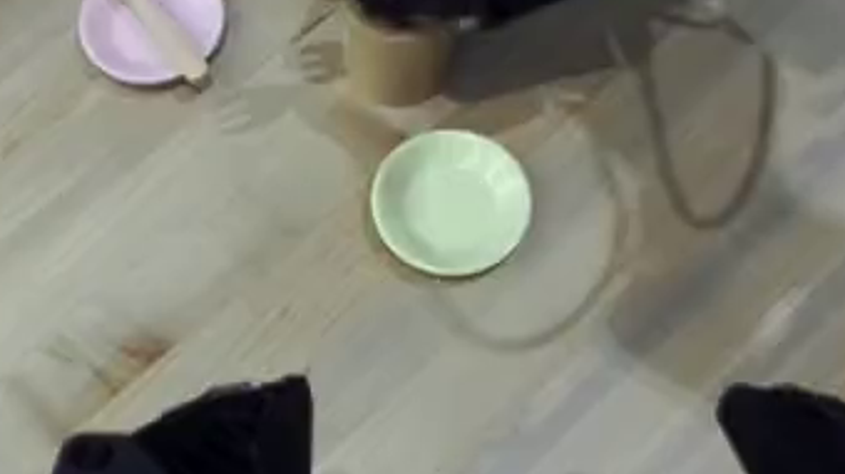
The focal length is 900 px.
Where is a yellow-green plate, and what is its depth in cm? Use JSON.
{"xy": [451, 192], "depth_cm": 46.1}
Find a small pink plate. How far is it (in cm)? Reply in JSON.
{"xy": [113, 38], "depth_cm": 49.4}
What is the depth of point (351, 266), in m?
0.457
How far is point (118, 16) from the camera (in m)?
0.499
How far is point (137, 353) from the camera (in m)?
0.449
